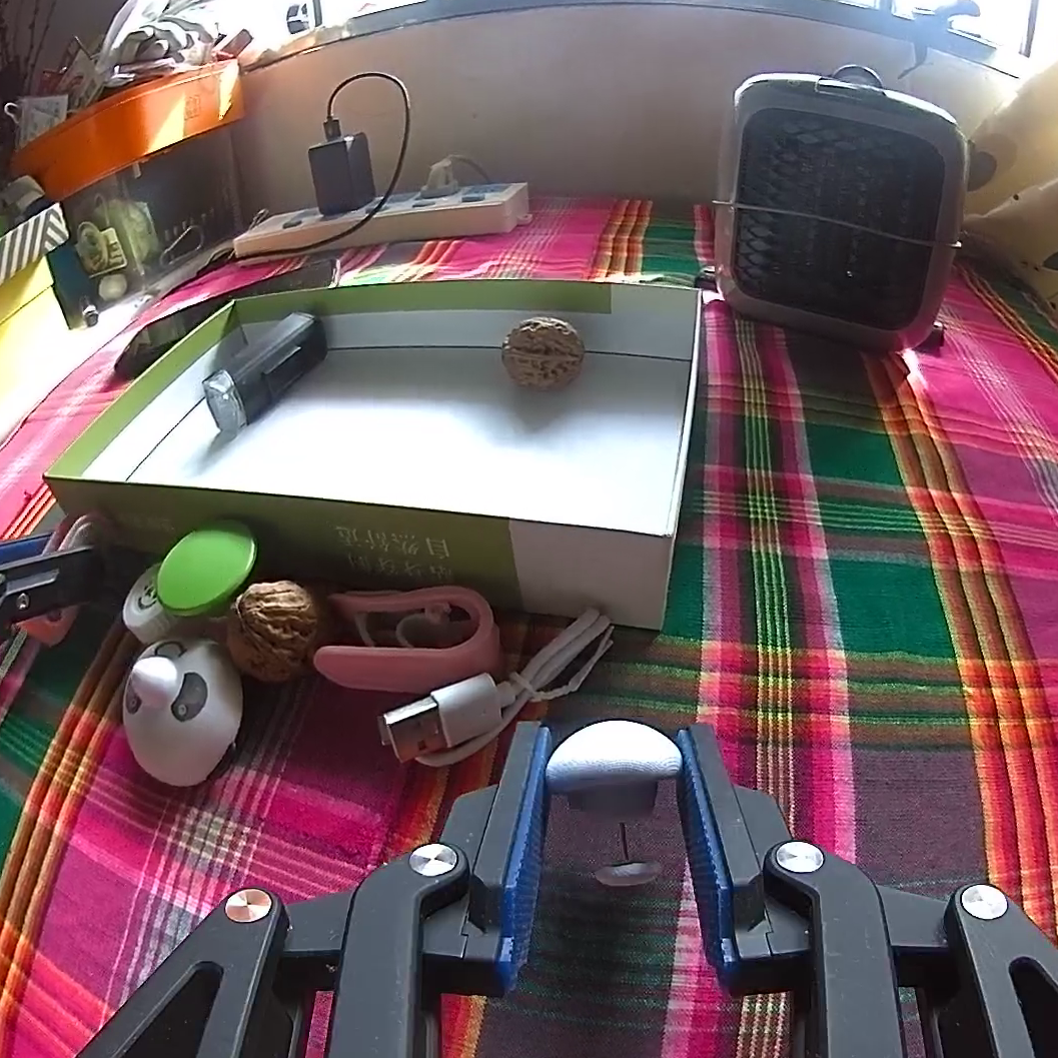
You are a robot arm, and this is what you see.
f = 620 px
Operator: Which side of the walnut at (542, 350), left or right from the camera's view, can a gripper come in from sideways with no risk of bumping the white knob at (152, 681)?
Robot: right
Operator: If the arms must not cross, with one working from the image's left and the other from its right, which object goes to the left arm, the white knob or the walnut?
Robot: the white knob
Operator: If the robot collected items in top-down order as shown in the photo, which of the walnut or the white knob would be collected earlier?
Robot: the walnut
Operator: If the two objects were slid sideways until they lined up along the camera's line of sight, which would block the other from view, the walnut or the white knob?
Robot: the white knob
